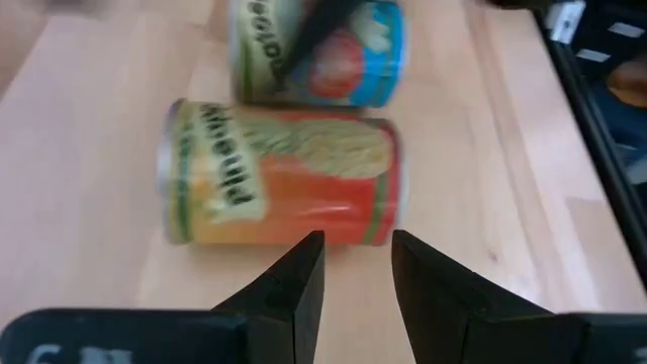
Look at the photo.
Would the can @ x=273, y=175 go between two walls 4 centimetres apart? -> No.
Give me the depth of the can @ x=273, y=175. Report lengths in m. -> About 0.137 metres.
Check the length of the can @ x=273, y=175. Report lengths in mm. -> About 103 millimetres.
